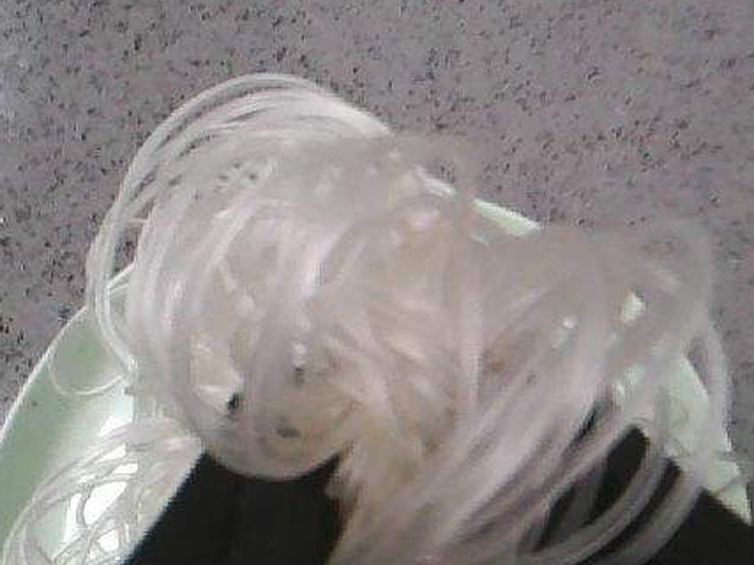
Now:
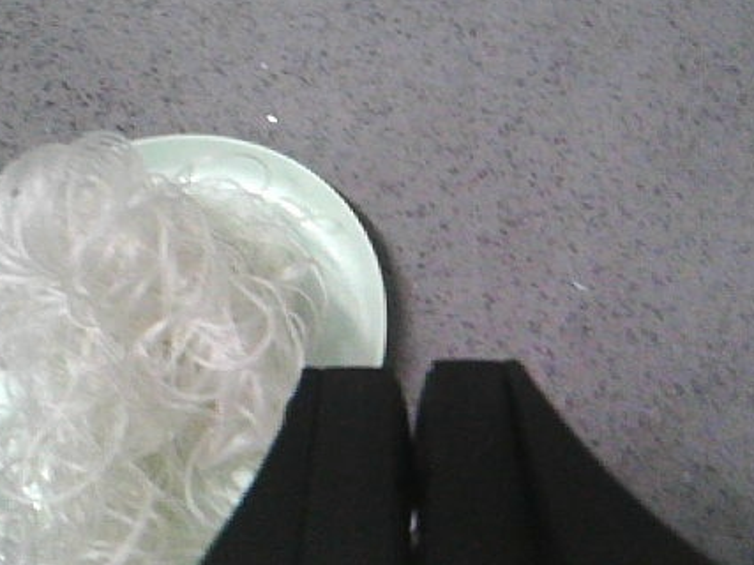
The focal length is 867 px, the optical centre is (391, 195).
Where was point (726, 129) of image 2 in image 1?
out of view
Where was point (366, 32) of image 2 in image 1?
[751, 110]
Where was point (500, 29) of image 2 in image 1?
out of view
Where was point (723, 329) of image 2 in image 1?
out of view
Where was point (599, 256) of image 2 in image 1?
out of view
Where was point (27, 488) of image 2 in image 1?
out of view
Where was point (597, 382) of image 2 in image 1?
out of view
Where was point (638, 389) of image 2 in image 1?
out of view
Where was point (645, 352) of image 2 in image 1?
out of view
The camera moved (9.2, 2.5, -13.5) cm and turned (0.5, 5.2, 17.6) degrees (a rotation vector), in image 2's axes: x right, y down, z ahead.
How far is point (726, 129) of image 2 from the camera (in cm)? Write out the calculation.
Same point in image 1: out of view, so can't triangulate
Depth ≈ 39.7 cm
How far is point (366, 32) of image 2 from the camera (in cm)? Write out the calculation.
Same point in image 1: (751, 110)
Lens distortion: small
Corrected for the turn = (751, 110) rotated by (-0.5, -5.2, -17.6) degrees = (623, 30)
Parallax in x = 623 − 366 = 257 px
Pixels from centre = 623 − 391 = 232 px
Depth = (focal length × move right − pixels from centre × move ahead) / parallax = (867 × 9.2 − 232 × (-13.5)) / 257 = (7976.4 − (-3132)) / 257 = 11108.4 / 257 = 43.2 cm
